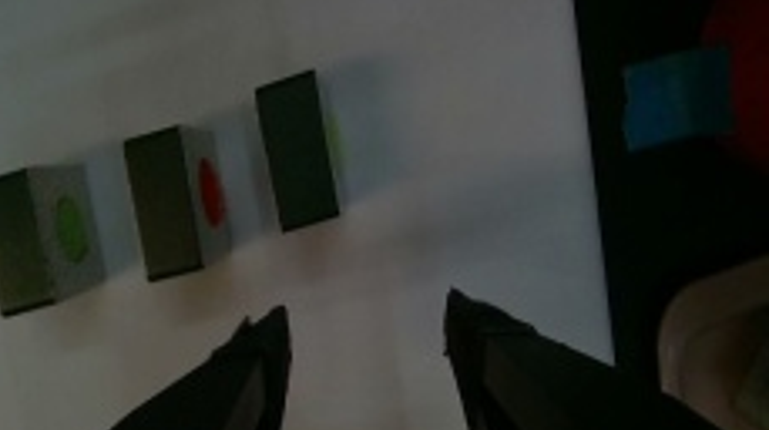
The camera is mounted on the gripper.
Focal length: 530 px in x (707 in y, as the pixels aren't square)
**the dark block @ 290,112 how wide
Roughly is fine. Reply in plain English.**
The breadth of the dark block @ 290,112 is about 2 cm.

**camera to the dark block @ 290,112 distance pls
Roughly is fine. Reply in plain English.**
The range from the camera to the dark block @ 290,112 is 17 cm.

